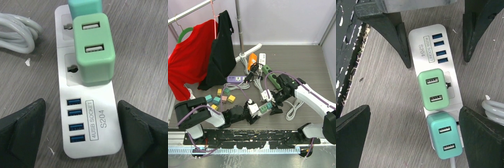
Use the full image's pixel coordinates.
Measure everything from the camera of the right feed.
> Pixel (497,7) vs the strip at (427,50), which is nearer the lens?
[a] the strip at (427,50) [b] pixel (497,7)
[b] pixel (497,7)
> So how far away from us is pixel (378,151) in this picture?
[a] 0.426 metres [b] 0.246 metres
[b] 0.246 metres
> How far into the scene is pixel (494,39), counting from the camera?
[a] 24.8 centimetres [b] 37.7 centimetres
[a] 24.8 centimetres
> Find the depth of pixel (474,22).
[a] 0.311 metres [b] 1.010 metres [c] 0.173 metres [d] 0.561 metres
[c] 0.173 metres
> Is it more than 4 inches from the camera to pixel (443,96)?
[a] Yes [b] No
[a] Yes
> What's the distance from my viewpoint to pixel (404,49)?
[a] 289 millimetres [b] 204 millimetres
[b] 204 millimetres
